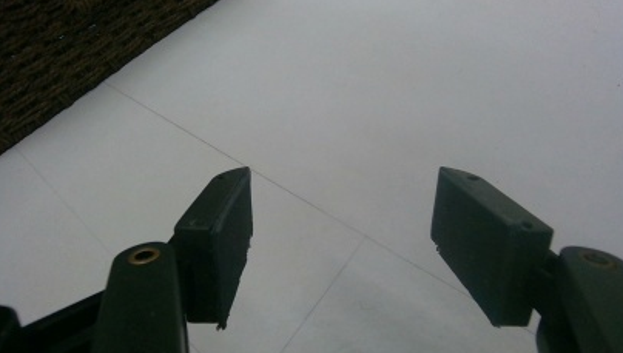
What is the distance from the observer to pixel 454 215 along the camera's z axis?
0.091 meters

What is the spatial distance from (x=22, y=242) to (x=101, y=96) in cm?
14.4

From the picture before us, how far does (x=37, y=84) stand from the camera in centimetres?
27.9

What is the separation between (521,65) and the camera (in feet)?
0.720

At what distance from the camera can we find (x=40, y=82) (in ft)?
0.919

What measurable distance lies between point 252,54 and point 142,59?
0.119m

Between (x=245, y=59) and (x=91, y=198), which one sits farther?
(x=245, y=59)

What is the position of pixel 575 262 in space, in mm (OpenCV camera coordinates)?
(51, 17, 64)

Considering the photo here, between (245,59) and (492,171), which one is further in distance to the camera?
(245,59)

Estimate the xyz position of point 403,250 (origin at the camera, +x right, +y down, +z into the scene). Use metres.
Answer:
(0.045, 0.036, 0.164)

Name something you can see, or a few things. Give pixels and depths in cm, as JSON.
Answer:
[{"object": "basket", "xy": [56, 53], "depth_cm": 28.0}]

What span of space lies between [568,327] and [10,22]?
1.184ft

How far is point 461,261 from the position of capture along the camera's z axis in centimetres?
8.8

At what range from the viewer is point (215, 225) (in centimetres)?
7.2

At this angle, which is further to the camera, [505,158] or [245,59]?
[245,59]

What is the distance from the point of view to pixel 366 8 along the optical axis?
0.981ft

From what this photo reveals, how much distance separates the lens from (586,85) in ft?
0.653

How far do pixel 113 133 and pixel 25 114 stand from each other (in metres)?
0.086
